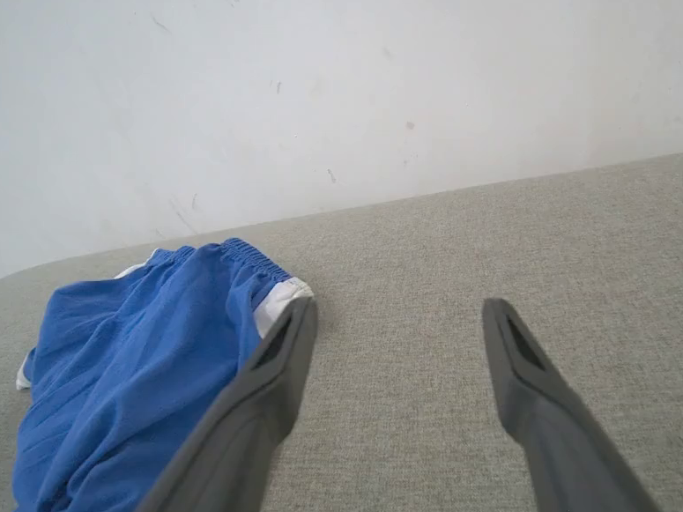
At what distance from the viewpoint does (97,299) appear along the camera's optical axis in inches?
13.06

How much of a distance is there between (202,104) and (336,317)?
0.424m

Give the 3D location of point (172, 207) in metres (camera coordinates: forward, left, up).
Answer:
(0.708, 0.256, 0.075)

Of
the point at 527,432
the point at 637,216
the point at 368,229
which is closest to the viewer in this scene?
the point at 527,432

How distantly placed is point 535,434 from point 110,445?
18.2 centimetres

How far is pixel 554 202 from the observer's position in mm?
347

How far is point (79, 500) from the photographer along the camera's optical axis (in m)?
0.181

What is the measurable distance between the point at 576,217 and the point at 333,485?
255 mm

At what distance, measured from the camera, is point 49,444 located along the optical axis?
0.221m

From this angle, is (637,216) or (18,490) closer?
(18,490)

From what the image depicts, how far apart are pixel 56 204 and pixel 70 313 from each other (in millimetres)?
533

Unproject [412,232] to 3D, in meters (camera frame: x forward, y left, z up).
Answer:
(0.368, -0.060, 0.020)

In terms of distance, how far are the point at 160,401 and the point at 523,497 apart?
164 mm

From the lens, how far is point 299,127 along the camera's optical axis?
57.8cm

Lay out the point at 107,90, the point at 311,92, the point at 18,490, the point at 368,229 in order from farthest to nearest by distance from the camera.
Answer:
the point at 107,90, the point at 311,92, the point at 368,229, the point at 18,490

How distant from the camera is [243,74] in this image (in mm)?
555

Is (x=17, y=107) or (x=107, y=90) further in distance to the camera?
(x=17, y=107)

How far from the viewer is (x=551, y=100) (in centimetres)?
47.9

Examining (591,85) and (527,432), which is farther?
(591,85)

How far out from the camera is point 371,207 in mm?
463

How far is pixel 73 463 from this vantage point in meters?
0.194

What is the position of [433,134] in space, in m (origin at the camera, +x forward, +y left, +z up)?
(0.538, -0.115, 0.153)

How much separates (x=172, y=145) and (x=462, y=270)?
497 millimetres
